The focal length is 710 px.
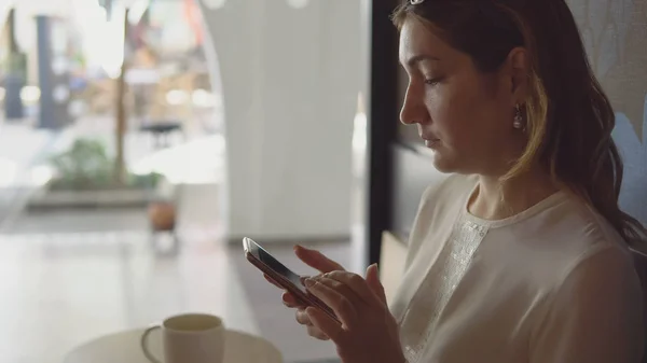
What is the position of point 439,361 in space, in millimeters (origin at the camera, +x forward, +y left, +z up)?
(898, -147, -228)

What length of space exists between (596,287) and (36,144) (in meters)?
5.30

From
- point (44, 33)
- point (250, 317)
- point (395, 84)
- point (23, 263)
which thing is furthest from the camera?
point (44, 33)

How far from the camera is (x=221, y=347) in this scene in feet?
3.35

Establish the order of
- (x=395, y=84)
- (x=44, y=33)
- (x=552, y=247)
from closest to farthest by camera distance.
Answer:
(x=552, y=247)
(x=395, y=84)
(x=44, y=33)

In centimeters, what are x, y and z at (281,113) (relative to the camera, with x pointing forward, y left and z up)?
(402, 24, 39)

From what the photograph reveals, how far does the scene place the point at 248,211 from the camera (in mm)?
4137

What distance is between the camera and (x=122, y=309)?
3117 millimetres

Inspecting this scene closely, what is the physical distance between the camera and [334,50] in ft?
13.1

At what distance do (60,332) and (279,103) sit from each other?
174 cm

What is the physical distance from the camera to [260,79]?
12.9 ft

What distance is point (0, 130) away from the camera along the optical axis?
5301 millimetres

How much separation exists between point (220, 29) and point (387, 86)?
218 cm

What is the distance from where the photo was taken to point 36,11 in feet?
15.9

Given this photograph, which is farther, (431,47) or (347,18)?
(347,18)

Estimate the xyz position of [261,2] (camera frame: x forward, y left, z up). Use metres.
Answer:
(3.85, 0.34, 0.97)

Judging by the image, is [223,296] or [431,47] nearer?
[431,47]

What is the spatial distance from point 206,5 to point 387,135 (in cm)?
223

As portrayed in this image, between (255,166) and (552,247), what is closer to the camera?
(552,247)

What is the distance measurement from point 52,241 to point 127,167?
1175mm

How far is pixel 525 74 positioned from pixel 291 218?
3.36m

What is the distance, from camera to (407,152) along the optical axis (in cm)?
174

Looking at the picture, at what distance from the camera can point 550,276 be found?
815 mm
